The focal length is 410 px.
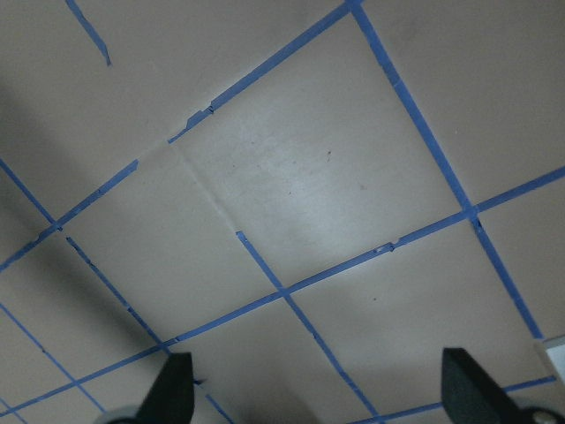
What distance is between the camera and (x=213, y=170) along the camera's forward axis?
483 millimetres

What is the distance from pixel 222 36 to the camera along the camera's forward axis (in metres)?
0.41

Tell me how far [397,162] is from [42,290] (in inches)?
22.84

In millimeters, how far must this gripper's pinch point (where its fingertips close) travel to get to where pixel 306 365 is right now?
455

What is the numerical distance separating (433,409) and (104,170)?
0.54 meters

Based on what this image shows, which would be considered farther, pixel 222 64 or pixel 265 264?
pixel 265 264

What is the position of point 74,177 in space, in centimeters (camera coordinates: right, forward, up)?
(-27.5, 53.8, 4.6)

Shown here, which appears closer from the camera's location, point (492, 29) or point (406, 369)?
point (492, 29)

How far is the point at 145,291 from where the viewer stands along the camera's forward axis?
0.60 meters

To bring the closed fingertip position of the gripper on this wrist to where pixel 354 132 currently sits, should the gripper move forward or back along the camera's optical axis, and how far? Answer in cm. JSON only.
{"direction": "forward", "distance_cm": 26.4}

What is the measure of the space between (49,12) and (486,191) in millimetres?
504

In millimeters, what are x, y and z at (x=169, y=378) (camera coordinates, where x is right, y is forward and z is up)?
(-35, 126, -51)

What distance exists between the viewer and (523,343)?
0.48 m

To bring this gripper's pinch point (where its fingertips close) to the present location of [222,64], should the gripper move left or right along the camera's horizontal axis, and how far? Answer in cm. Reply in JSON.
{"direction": "left", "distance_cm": 7.6}

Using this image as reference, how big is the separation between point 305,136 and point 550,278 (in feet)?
1.00

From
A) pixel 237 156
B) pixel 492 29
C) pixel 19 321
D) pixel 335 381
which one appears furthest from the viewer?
pixel 19 321

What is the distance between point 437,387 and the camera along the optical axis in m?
0.55

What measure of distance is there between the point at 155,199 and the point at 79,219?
133 mm

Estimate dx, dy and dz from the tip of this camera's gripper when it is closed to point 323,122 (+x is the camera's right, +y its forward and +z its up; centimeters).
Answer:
(2.9, 26.7, 15.1)

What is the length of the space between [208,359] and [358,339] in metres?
0.24

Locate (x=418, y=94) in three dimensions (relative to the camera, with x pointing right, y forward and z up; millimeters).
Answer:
(128, 394, 112)

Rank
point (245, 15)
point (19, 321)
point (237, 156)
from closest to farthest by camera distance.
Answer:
point (245, 15) < point (237, 156) < point (19, 321)

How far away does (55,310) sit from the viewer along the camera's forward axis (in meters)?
0.67

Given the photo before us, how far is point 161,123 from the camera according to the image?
473 mm

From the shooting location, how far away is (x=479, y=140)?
39.8cm

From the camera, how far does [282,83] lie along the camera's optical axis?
0.42 m

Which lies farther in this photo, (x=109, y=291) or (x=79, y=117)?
(x=109, y=291)
